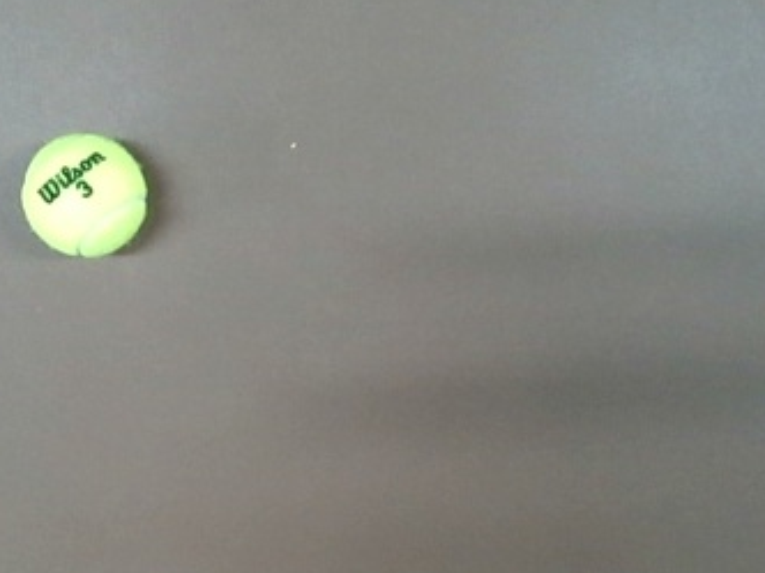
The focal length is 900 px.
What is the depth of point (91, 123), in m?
0.527
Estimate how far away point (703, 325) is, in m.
0.554
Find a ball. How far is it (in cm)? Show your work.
Position in the image: (84, 192)
Endpoints: (21, 195), (146, 195)
Span in the image = 146 - 21 = 125 px
Real span ~ 6.7 cm
Distance from the camera = focal length * real span / span in the image = 900 * 6.7 / 125 = 48.2 cm
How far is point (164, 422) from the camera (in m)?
0.566
